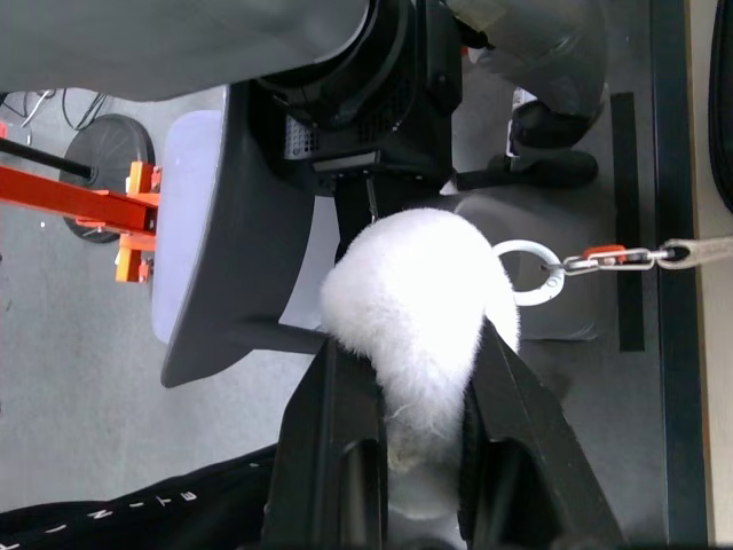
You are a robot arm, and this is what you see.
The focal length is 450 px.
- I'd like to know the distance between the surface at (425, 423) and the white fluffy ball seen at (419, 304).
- 0.018 metres.
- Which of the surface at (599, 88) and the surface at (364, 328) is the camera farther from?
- The surface at (599, 88).
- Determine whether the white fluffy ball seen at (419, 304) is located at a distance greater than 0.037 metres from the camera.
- Yes.
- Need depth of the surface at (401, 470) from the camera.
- 0.073 metres.
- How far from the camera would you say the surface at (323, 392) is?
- 0.068 metres.
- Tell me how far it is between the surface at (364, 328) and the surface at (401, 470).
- 0.024 metres.
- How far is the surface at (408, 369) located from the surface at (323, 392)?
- 0.013 metres.
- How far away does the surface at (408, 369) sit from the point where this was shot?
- 0.067 metres.
